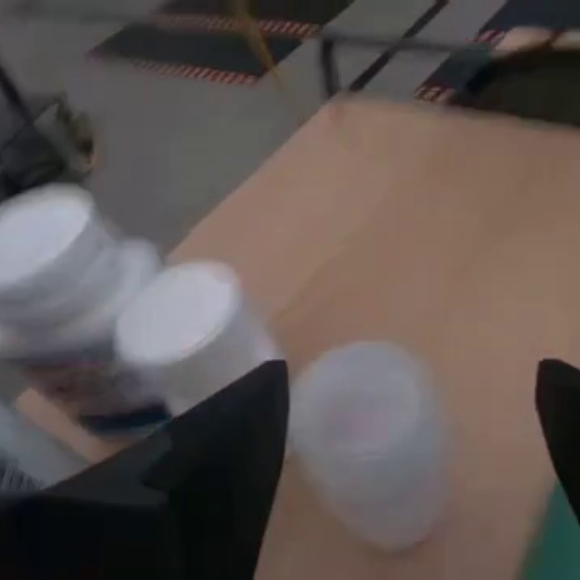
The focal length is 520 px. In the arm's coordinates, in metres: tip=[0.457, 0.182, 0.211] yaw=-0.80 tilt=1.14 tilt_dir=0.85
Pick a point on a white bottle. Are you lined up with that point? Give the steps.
White bottle: pixel (366, 439)
Where the gripper would land if it went straight down: (426, 441)
Gap right in the picture ~ -0.013 m
Gap up in the picture ~ -0.001 m
Picture right, in the arm's axes = (cos(yaw), sin(yaw)) = (cos(-0.80), sin(-0.80)) = (0.697, -0.717)
Picture up, in the arm's axes = (-sin(yaw), cos(yaw)) = (0.717, 0.697)
Move = gap right * picture right + gap up * picture up = -0.013 * (0.697, -0.717) + (-0.001) * (0.717, 0.697) = (-0.010, 0.009) m
Target = tip + move = (0.457, 0.182) + (-0.010, 0.009) = (0.447, 0.191) m
Length of the move = sqrt((-0.010)**2 + 0.009**2) = 0.013 m
Lined up (within 0.02 m)? 0.013 < 0.02, so yes
